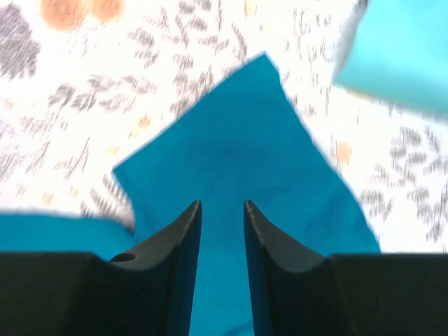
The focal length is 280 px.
the blue cloth at (397, 61) L-R distance from jaws - right: 5 in
depth at the blue cloth at (397, 61) - 7 in
